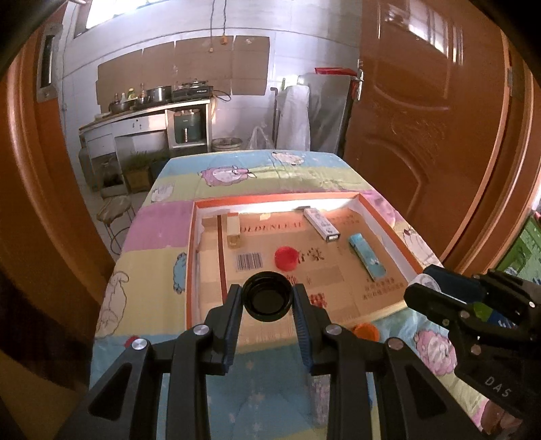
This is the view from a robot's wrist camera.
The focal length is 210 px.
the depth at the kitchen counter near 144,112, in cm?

approx. 114.5 centimeters

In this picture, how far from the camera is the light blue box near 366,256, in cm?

approx. 26.8 centimeters

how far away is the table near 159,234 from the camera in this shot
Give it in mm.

approx. 294 millimeters

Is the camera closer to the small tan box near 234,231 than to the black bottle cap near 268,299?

nope

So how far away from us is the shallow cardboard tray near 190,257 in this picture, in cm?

approx. 23.4 centimeters

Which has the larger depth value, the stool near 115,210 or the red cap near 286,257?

the stool

